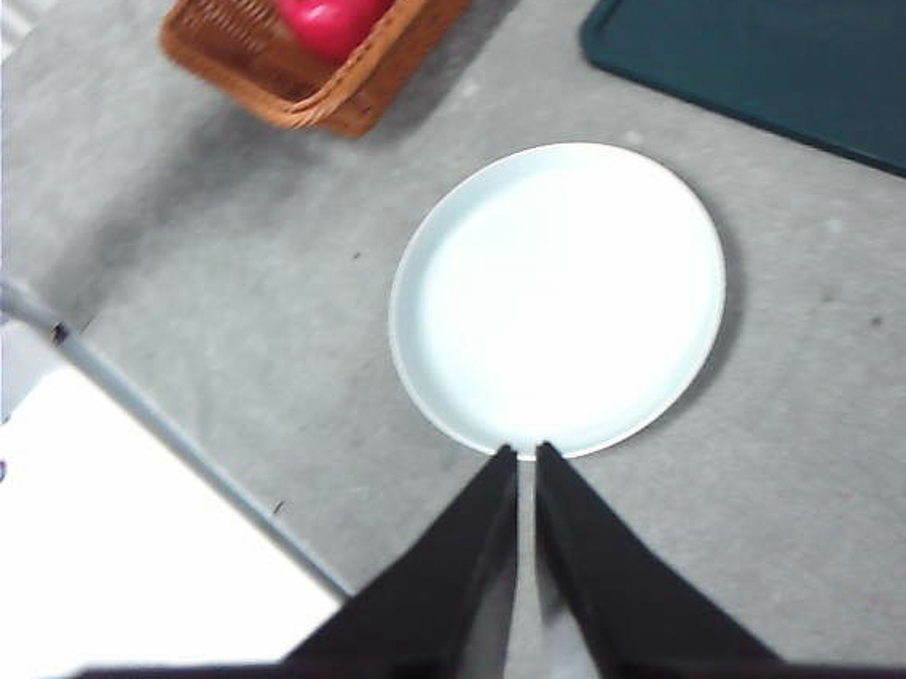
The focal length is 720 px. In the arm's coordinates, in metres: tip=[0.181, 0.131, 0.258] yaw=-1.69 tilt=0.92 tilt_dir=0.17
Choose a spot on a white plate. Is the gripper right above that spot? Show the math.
White plate: at (562, 284)
Spot straight below the gripper: (707, 604)
Gap right in the image ≈ -0.059 m
Gap up in the image ≈ 0.164 m
Image right, in the arm's axes = (cos(yaw), sin(yaw)) = (cos(-1.69), sin(-1.69)) = (-0.119, -0.993)
Image up, in the arm's axes = (-sin(yaw), cos(yaw)) = (0.993, -0.119)
Move = gap right × image right + gap up × image up = -0.059 × (-0.119, -0.993) + 0.164 × (0.993, -0.119) = (0.170, 0.039) m
Goal = tip + move = (0.181, 0.131) + (0.170, 0.039) = (0.351, 0.170) m
Length of the move = √(0.170² + 0.039²) = 0.174 m
Lined up (within 0.02 m)? 0.174 ≥ 0.02, so no
